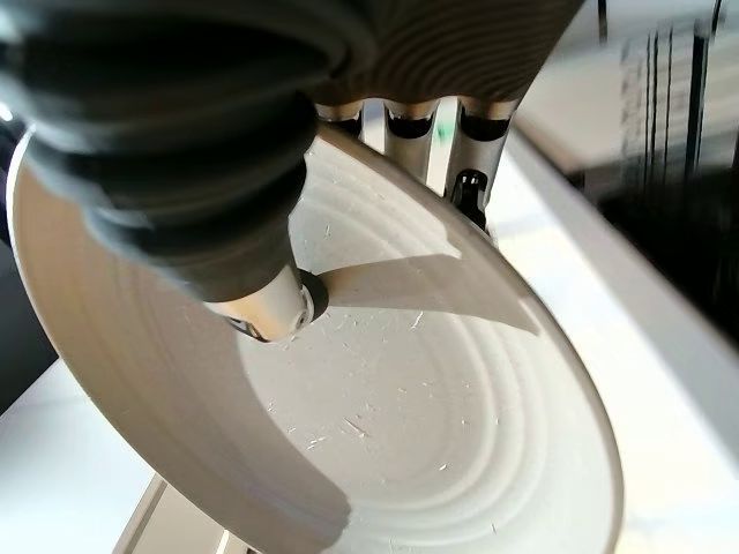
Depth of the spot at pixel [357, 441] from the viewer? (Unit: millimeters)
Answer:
168 millimeters.
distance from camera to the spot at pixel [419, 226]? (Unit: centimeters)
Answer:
8.1 centimeters.
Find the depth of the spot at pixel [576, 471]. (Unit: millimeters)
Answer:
98 millimeters.
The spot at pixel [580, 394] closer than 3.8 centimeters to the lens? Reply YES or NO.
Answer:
NO.
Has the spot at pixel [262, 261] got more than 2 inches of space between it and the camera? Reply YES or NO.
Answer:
YES.
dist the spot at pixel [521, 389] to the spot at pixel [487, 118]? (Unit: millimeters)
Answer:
75 millimeters.
